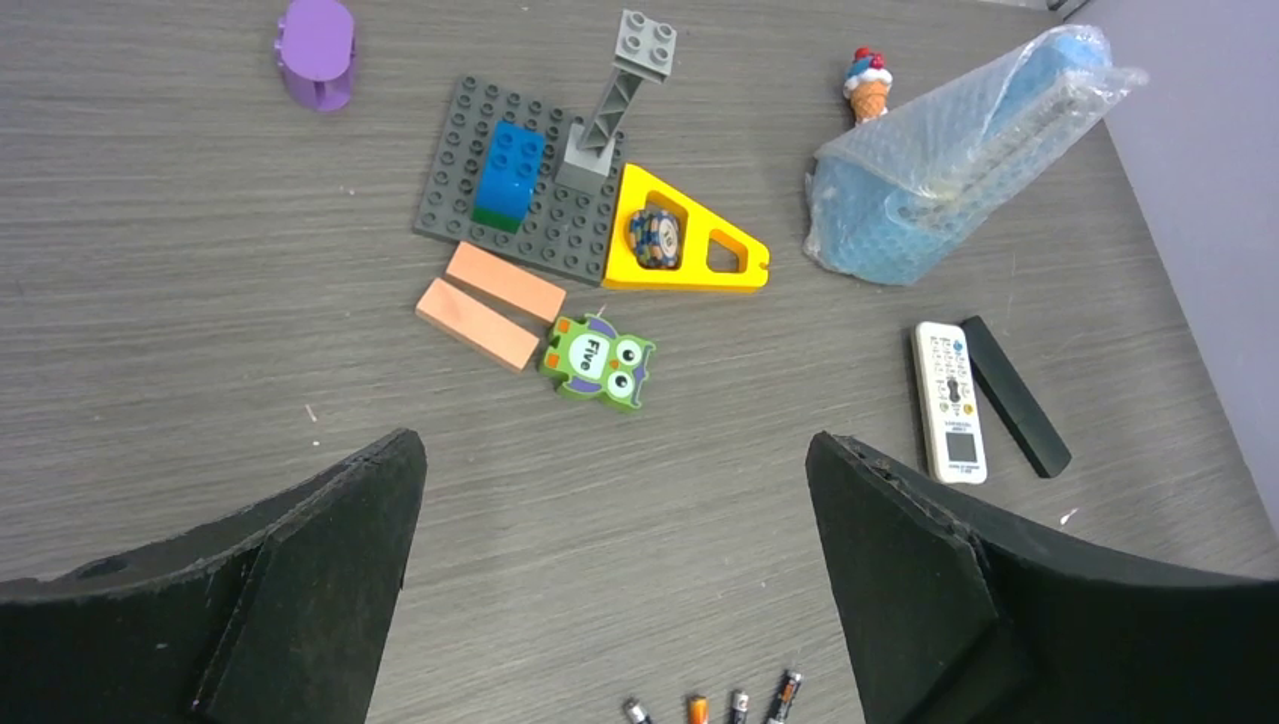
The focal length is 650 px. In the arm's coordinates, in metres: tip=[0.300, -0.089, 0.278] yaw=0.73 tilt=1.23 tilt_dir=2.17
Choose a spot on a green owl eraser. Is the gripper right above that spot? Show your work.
Green owl eraser: at (598, 358)
Where the gripper would land: (477, 534)
Error right in the image ≈ 0.066 m
Error up in the image ≈ 0.111 m
Image right, in the arm's axes = (cos(yaw), sin(yaw)) = (cos(0.73), sin(0.73)) = (0.745, 0.667)
Image up, in the arm's axes = (-sin(yaw), cos(yaw)) = (-0.667, 0.745)
Move = error right · image right + error up · image up = 0.066 · (0.745, 0.667) + 0.111 · (-0.667, 0.745) = (-0.025, 0.127) m
New position = tip + move = (0.300, -0.089) + (-0.025, 0.127) = (0.275, 0.038) m
Length of the move = √((-0.025)² + 0.127²) = 0.129 m
Lined up (within 0.02 m)? 0.129 ≥ 0.02, so no
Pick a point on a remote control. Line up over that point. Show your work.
Remote control: at (947, 392)
Where the gripper would land: (477, 534)
Error right in the image ≈ 0.356 m
Error up in the image ≈ 0.116 m
Image right, in the arm's axes = (cos(yaw), sin(yaw)) = (cos(0.73), sin(0.73)) = (0.745, 0.667)
Image up, in the arm's axes = (-sin(yaw), cos(yaw)) = (-0.667, 0.745)
Move = error right · image right + error up · image up = 0.356 · (0.745, 0.667) + 0.116 · (-0.667, 0.745) = (0.188, 0.324) m
New position = tip + move = (0.300, -0.089) + (0.188, 0.324) = (0.488, 0.235) m
Length of the move = √(0.188² + 0.324²) = 0.375 m
Lined up already (within 0.02 m)? 0.375 ≥ 0.02, so no
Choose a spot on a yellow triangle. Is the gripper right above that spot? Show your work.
Yellow triangle: at (646, 189)
Where the gripper would land: (477, 534)
Error right in the image ≈ 0.099 m
Error up in the image ≈ 0.246 m
Image right, in the arm's axes = (cos(yaw), sin(yaw)) = (cos(0.73), sin(0.73)) = (0.745, 0.667)
Image up, in the arm's axes = (-sin(yaw), cos(yaw)) = (-0.667, 0.745)
Move = error right · image right + error up · image up = 0.099 · (0.745, 0.667) + 0.246 · (-0.667, 0.745) = (-0.090, 0.249) m
New position = tip + move = (0.300, -0.089) + (-0.090, 0.249) = (0.210, 0.160) m
Length of the move = √((-0.090)² + 0.249²) = 0.265 m
Lined up (within 0.02 m)? 0.265 ≥ 0.02, so no
